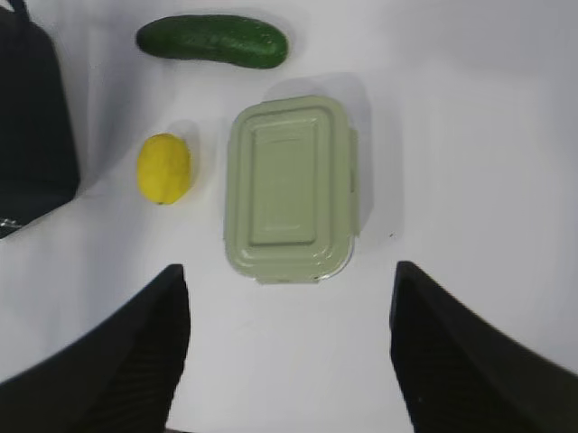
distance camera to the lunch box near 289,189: 0.336 meters
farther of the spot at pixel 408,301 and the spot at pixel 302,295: the spot at pixel 302,295
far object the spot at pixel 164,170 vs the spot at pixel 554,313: the spot at pixel 164,170
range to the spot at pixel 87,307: 0.439 meters
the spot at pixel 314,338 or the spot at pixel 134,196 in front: the spot at pixel 314,338
